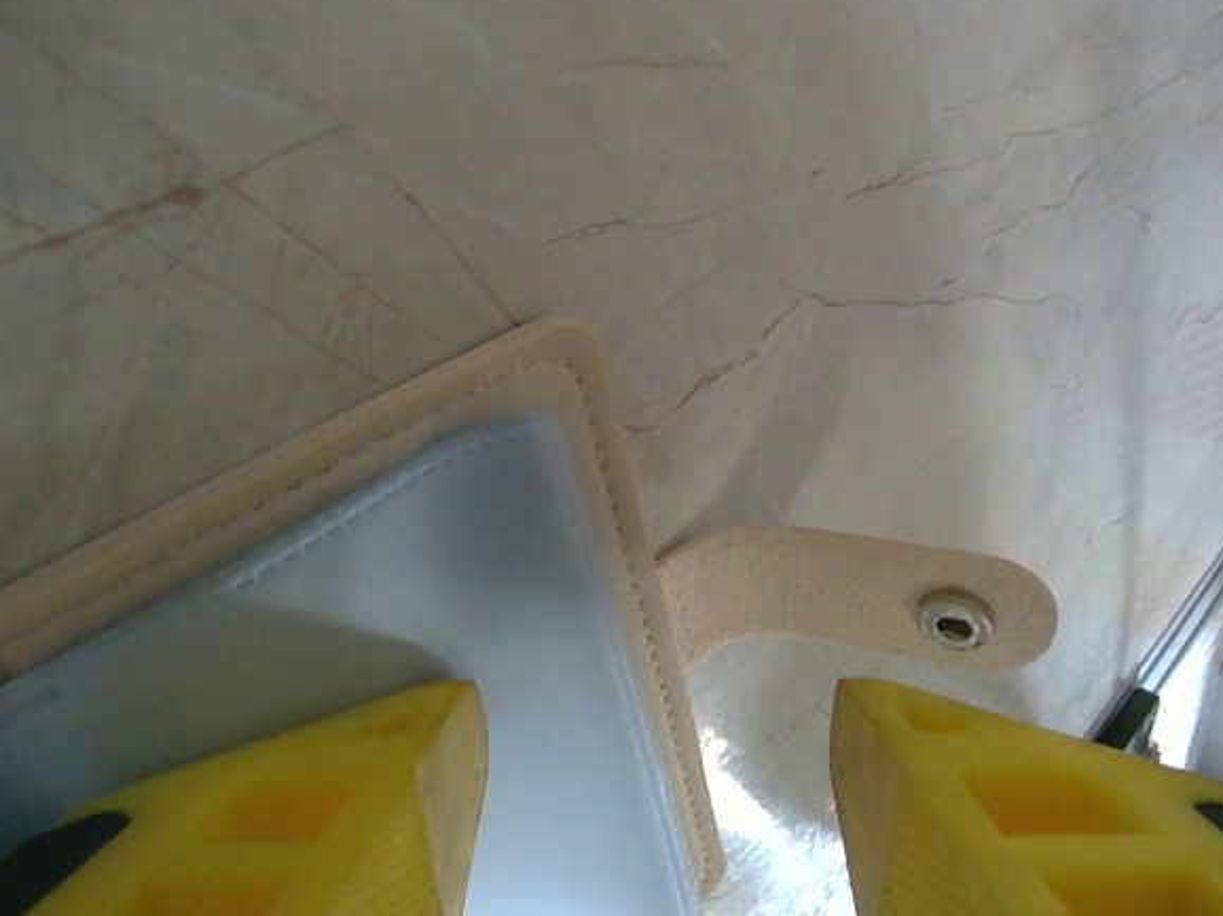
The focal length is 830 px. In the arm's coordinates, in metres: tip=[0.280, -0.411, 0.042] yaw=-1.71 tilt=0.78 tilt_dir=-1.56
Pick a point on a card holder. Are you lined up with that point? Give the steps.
Card holder: pixel (451, 578)
Going straight down, the gripper lands at: (558, 658)
Error right in the picture: about -0.014 m
Error up in the picture: about 0.017 m
Picture right, in the arm's axes = (cos(yaw), sin(yaw)) = (cos(-1.71), sin(-1.71)) = (-0.139, -0.990)
Picture up, in the arm's axes = (-sin(yaw), cos(yaw)) = (0.990, -0.139)
Move = error right * picture right + error up * picture up = -0.014 * (-0.139, -0.990) + 0.017 * (0.990, -0.139) = (0.019, 0.011) m
Goal = tip + move = (0.280, -0.411) + (0.019, 0.011) = (0.299, -0.400) m
Distance to move = sqrt(0.019^2 + 0.011^2) = 0.022 m
Lined up (within 0.02 m)? 0.022 >= 0.02, so no
